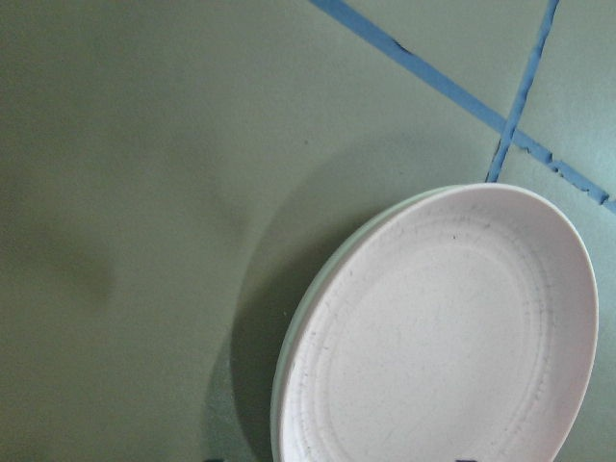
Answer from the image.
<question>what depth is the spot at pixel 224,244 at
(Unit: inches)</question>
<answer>Roughly 8.7 in.</answer>
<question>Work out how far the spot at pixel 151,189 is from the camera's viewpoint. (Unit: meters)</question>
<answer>Roughly 0.204 m.</answer>
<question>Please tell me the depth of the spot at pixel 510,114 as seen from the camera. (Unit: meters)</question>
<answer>Roughly 0.290 m.</answer>
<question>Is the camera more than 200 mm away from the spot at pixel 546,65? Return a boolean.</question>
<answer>True</answer>
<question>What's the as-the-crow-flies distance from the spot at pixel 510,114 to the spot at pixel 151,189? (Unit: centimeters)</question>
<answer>Roughly 22.7 cm.</answer>
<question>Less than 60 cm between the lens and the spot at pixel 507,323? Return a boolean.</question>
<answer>True</answer>
